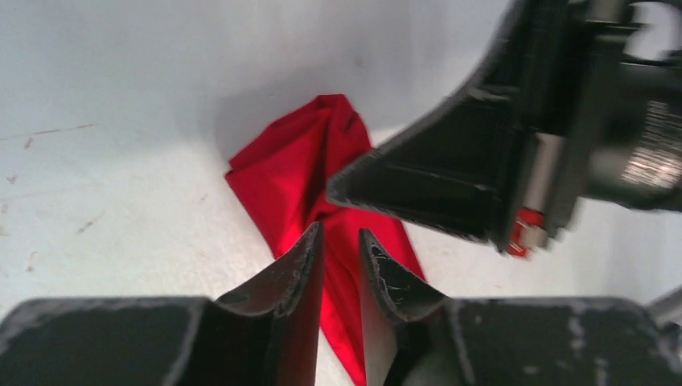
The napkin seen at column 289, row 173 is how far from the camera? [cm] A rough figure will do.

19

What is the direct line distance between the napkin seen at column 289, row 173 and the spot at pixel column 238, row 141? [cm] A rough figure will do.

4

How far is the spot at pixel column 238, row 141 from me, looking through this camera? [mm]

203

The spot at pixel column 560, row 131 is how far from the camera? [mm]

129

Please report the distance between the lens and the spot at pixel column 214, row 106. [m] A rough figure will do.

0.19

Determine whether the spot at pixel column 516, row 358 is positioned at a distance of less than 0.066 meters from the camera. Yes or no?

Yes

